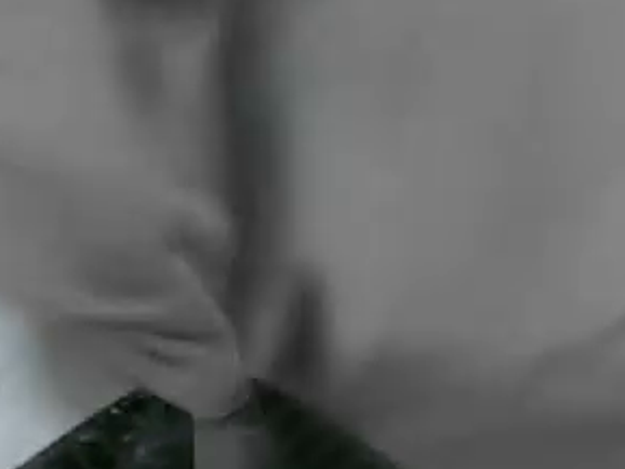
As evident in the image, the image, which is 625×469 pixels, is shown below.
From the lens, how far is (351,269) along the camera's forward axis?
6.64 inches

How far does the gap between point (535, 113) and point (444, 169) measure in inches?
0.68

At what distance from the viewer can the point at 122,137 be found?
6.42 inches

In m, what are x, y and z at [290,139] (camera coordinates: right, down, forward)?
(-0.004, -0.016, 0.164)

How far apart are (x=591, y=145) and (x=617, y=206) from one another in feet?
0.039

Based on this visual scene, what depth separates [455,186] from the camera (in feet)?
0.557

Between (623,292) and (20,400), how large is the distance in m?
0.115

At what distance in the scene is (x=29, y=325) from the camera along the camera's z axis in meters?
0.183

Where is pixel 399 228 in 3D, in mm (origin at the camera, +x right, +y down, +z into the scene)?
(15, -1, 169)

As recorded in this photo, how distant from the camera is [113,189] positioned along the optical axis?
0.534 ft

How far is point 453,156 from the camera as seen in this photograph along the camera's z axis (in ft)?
0.552

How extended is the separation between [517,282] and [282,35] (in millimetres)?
59

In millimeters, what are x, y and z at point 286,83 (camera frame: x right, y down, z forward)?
(-4, -25, 162)

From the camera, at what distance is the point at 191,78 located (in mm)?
165

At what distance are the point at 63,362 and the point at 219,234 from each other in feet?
0.142

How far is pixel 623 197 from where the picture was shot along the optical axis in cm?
17.3

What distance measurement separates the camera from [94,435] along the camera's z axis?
118 millimetres

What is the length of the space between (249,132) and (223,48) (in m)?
0.014
